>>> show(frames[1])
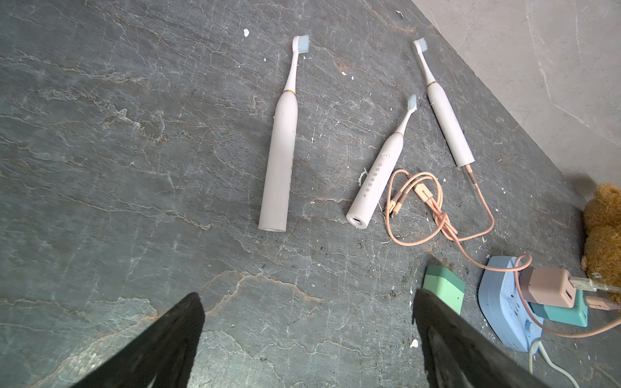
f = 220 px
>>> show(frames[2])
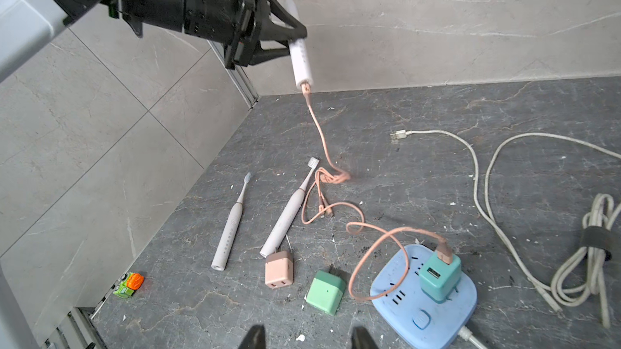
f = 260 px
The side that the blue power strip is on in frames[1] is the right.
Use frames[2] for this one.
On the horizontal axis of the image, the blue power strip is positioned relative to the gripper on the right.
